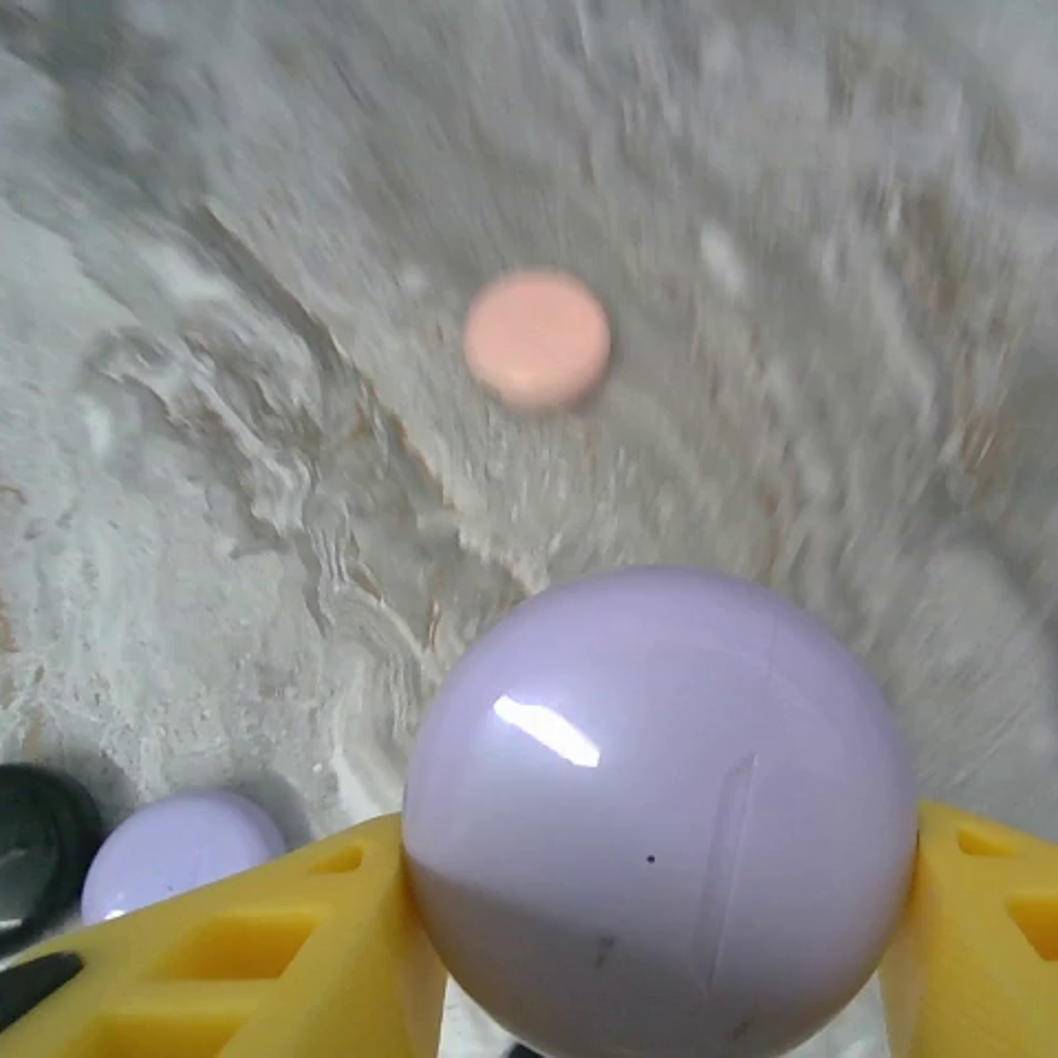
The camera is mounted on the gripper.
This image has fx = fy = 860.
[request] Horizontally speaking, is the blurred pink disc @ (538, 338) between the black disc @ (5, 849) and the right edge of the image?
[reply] Yes.
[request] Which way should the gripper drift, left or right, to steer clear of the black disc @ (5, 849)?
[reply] Right.
